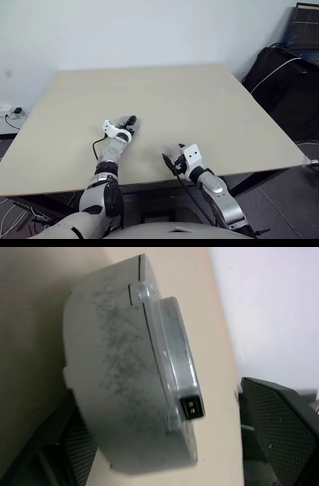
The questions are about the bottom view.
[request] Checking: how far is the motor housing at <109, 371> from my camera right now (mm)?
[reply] 59 millimeters
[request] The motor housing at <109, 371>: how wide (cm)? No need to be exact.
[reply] 4 centimeters
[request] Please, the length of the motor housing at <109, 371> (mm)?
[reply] 80 millimeters
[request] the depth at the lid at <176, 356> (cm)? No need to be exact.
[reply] 6 centimeters
